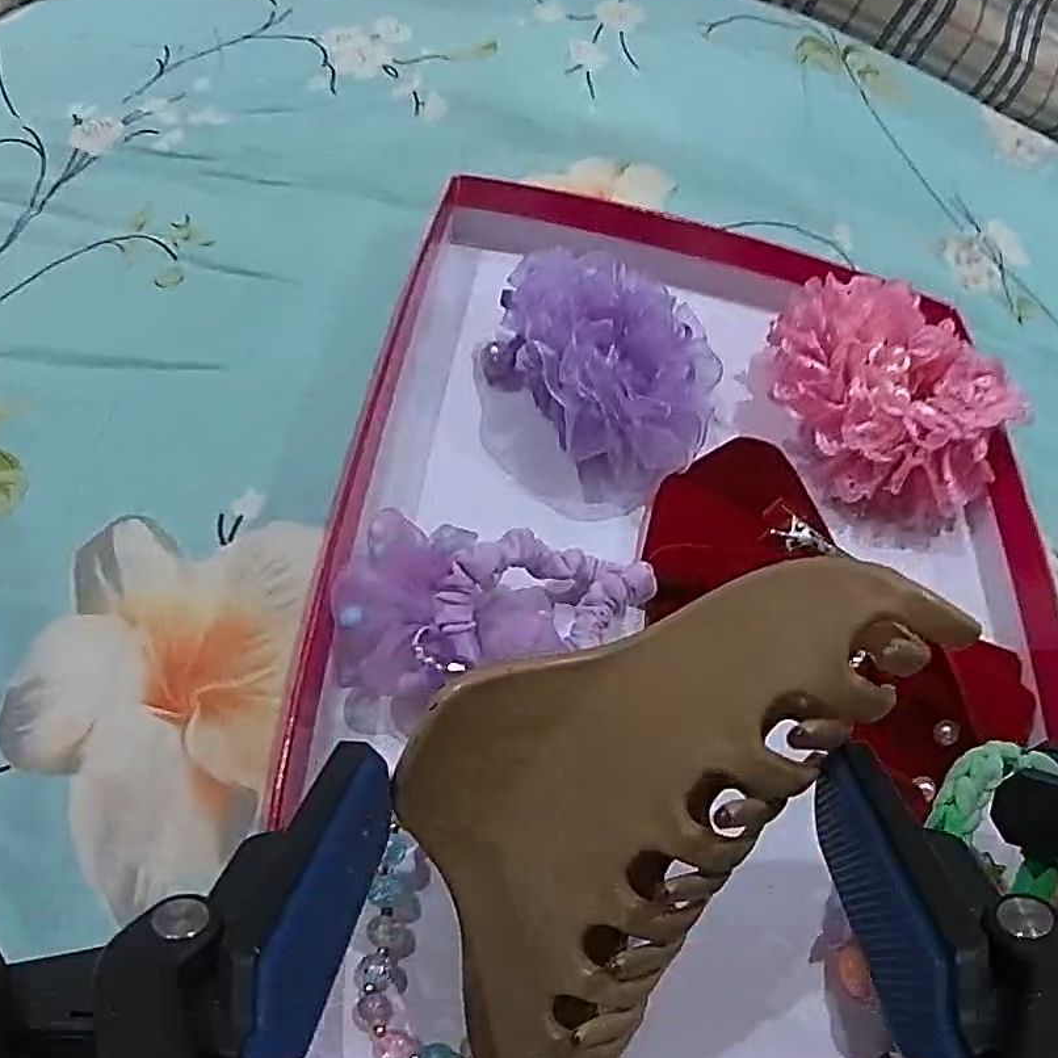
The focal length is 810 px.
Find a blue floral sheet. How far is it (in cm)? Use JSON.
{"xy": [51, 370], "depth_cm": 21.3}
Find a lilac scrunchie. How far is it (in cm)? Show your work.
Pixel: (599, 340)
Endpoints: (518, 265), (689, 463)
Size in pixels = √((689 − 518)² + (463 − 265)²) = 262 px
Physical size ≈ 8.1 cm
Depth = focal length × physical size / size in pixels = 810 × 8.1 / 262 = 25.0 cm
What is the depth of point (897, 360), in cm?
25.5
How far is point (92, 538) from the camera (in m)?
0.187
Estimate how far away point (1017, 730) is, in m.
0.204
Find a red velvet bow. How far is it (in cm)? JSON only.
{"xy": [722, 519], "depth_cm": 22.9}
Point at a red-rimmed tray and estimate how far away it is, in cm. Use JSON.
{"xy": [738, 1057], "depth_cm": 16.0}
